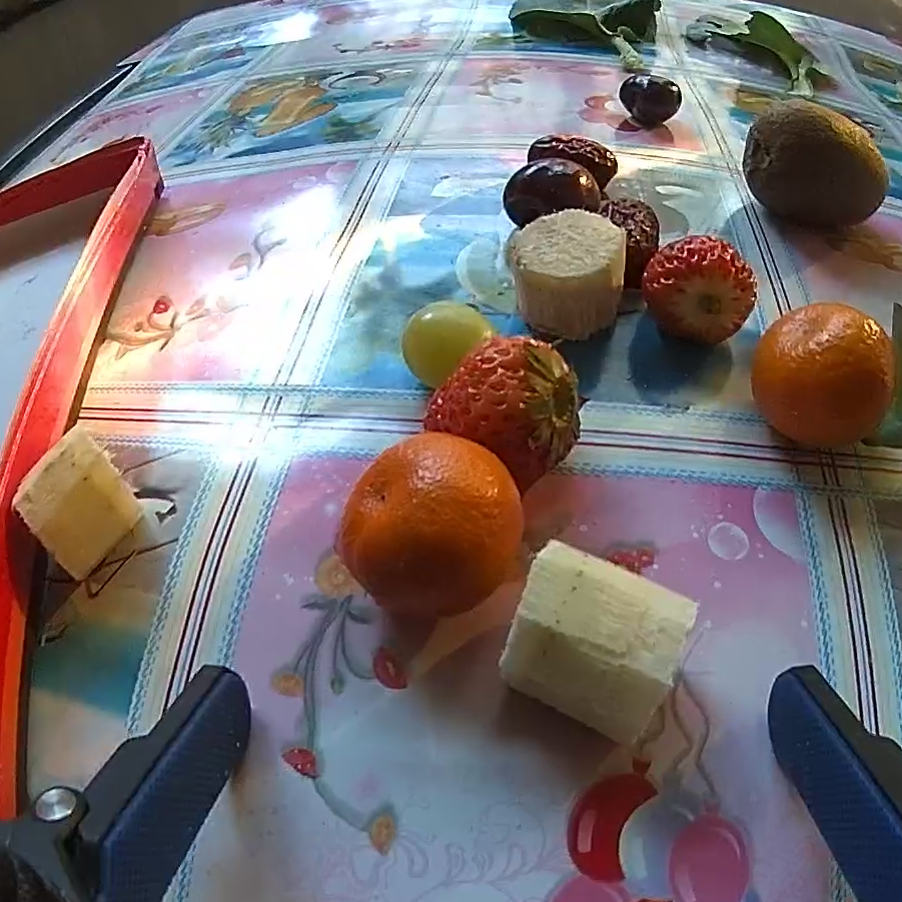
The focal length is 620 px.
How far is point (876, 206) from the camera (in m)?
0.186
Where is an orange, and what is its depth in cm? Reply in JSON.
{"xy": [429, 527], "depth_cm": 10.0}
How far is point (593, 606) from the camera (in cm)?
9.3
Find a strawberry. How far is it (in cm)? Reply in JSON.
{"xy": [508, 396], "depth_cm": 11.5}
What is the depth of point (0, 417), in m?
0.146
